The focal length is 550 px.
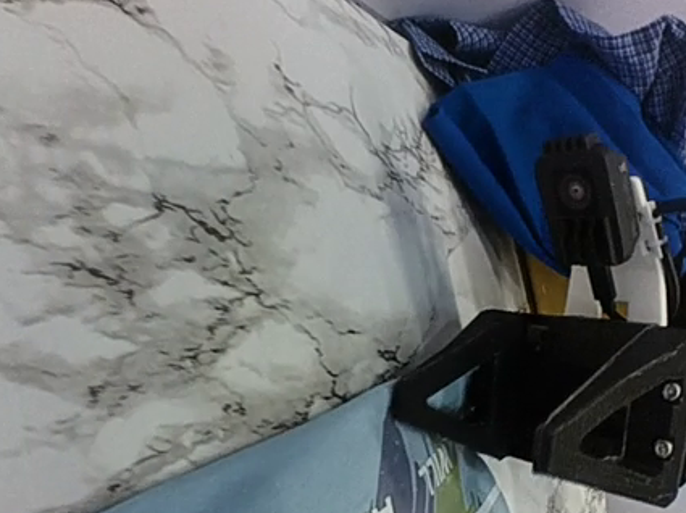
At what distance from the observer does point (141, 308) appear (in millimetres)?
129

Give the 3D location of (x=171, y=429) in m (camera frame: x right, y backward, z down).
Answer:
(-0.042, -0.125, 0.043)

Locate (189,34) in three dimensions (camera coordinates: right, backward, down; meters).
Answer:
(-0.051, -0.170, -0.076)

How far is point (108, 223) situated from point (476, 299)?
0.235 meters

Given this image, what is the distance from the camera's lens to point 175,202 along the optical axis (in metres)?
0.147

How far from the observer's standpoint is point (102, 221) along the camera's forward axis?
12.6 centimetres

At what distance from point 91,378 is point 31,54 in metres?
0.084

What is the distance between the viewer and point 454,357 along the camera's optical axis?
211mm

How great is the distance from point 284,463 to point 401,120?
0.206 m

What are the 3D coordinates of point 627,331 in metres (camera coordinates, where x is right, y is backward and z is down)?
(0.110, -0.190, 0.027)

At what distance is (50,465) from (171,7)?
0.146 meters

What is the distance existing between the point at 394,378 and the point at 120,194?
13.3 centimetres

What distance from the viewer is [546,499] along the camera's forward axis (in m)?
0.352

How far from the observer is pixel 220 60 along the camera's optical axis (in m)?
0.180

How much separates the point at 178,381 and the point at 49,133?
0.233ft

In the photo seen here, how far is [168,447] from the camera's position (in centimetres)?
12.3

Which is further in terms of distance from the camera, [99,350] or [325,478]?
[325,478]

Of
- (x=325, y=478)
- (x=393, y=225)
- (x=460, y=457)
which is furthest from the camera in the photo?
(x=393, y=225)

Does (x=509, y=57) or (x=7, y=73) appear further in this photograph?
(x=509, y=57)

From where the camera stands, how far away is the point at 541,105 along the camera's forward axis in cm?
34.6

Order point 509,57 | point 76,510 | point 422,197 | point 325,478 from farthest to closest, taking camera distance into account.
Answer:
point 509,57, point 422,197, point 325,478, point 76,510

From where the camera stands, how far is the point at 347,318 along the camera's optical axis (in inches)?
7.92

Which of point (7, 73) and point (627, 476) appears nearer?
point (7, 73)
